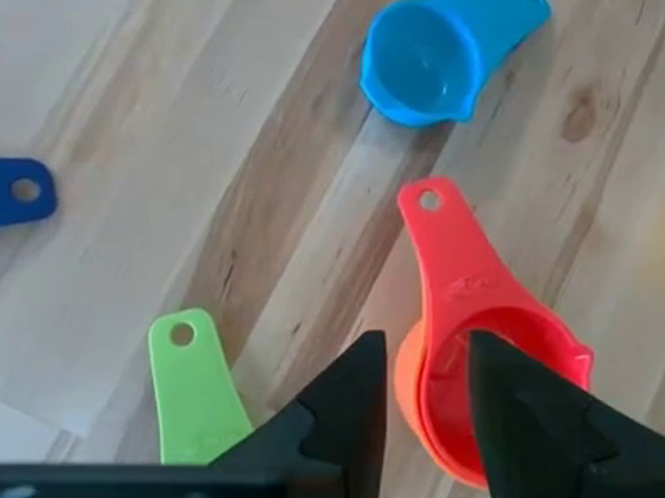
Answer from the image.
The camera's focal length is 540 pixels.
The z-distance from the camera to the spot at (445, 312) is 8.9 inches.
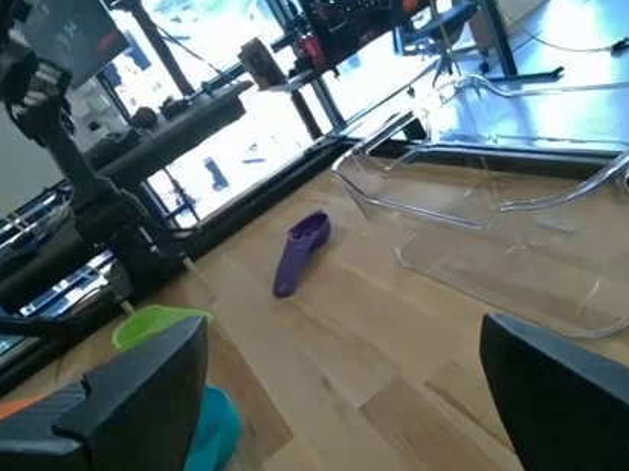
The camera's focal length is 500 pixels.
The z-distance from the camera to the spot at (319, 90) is 134.9 inches.
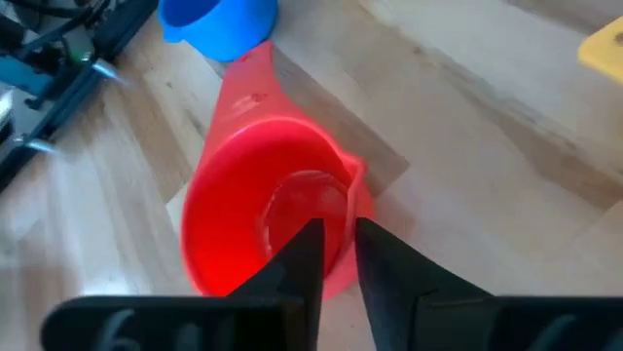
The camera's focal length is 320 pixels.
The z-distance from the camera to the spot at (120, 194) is 9.8 inches.
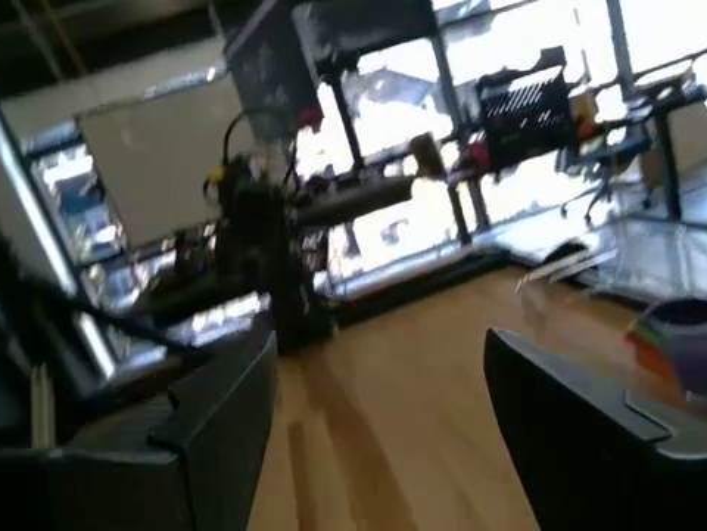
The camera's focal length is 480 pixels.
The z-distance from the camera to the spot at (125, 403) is 28.3 inches.
